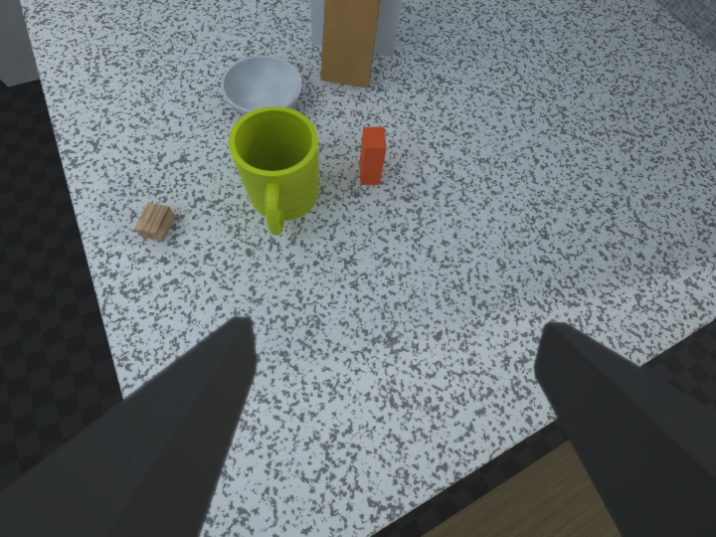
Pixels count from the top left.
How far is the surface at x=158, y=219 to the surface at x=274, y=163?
0.118 m
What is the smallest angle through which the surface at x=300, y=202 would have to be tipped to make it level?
88°
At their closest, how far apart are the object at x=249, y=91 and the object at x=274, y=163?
0.044 m
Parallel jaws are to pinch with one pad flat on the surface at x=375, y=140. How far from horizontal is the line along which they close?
90°
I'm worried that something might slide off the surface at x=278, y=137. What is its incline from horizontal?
89°
